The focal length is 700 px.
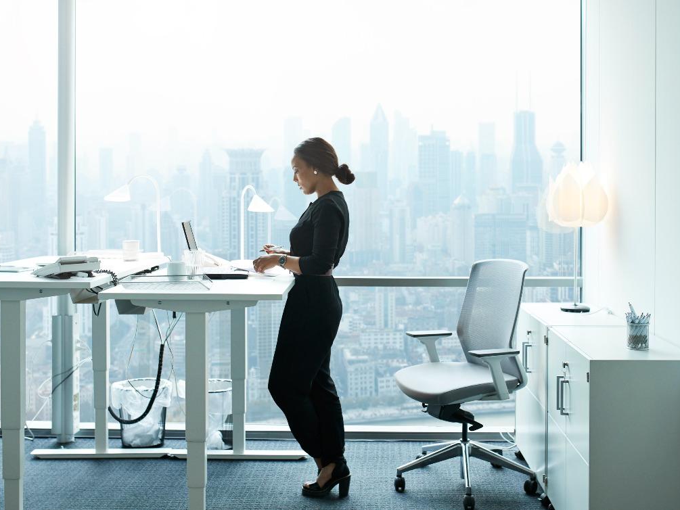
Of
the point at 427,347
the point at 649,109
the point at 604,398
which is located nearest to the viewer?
the point at 604,398

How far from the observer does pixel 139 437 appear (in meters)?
3.99

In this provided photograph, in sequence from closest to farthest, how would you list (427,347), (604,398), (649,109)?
(604,398), (649,109), (427,347)

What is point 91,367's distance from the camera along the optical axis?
169 inches

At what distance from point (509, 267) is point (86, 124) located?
2628 millimetres

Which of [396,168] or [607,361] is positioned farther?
[396,168]

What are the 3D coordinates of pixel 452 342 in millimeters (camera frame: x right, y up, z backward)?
(670, -522, -4145)

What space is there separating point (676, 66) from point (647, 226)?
0.71 m

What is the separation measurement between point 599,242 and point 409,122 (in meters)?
1.30

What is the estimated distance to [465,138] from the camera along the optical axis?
13.6 feet

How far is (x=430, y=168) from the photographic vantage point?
416cm

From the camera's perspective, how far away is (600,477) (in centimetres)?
250

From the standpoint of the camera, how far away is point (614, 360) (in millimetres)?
2515

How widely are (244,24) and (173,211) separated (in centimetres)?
120

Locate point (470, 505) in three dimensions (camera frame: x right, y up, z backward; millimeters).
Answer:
(587, -1126, -3122)

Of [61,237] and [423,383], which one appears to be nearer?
[423,383]

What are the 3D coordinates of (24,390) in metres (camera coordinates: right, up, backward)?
(-1.31, -0.56, -2.95)

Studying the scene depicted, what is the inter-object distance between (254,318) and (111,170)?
1236mm

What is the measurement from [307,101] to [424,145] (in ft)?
2.44

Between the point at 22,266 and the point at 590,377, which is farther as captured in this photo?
the point at 22,266

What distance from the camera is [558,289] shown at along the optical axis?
13.7ft

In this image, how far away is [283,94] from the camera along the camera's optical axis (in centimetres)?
418

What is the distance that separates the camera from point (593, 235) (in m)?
3.95
